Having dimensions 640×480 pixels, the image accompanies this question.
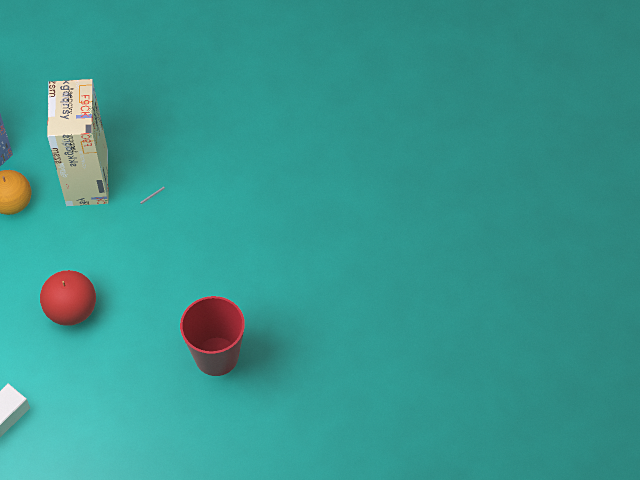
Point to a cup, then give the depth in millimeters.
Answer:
(213, 334), 2038 millimeters

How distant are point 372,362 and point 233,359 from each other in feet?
0.60

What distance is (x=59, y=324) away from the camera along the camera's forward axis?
80.12 inches

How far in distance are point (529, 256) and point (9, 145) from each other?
73.2 centimetres

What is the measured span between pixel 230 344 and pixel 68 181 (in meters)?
0.31

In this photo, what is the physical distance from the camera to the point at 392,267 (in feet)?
6.89

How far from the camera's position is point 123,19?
231.7 centimetres

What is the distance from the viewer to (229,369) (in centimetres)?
201.4

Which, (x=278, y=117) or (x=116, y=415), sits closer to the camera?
(x=116, y=415)

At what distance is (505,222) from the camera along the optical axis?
7.009ft

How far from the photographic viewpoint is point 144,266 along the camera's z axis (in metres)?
2.10

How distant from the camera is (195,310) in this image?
1.98 meters

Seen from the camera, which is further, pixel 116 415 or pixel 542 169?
pixel 542 169

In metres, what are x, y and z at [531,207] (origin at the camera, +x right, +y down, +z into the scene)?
(0.290, -0.045, 2.148)

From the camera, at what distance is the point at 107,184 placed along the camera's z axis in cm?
215.9

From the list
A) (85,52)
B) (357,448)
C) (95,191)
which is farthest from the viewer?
(85,52)

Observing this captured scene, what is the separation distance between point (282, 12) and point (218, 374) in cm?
60.1

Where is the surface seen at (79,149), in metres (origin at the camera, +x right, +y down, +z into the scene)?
(-0.312, -0.118, 2.036)
